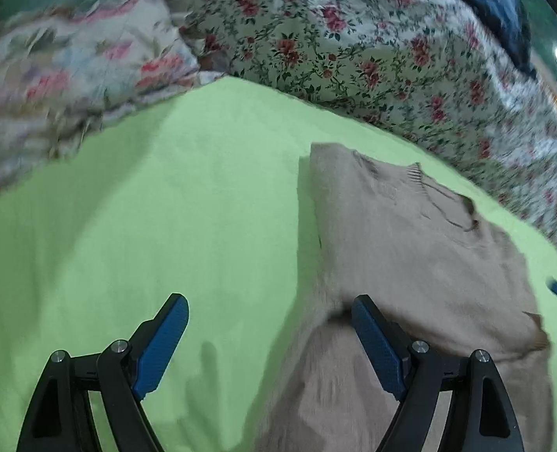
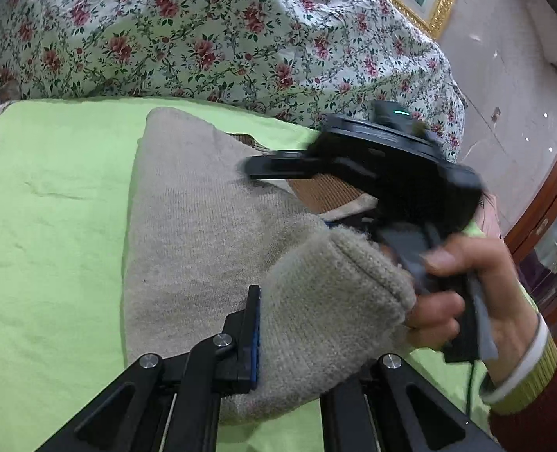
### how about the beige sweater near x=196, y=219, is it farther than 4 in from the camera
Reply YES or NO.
YES.

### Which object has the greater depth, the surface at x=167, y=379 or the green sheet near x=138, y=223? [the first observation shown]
The green sheet near x=138, y=223.

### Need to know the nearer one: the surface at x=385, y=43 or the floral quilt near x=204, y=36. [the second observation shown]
The floral quilt near x=204, y=36.

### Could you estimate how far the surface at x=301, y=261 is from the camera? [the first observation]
7.5 in.

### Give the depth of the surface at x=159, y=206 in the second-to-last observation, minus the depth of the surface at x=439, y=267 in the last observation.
2.4 in.

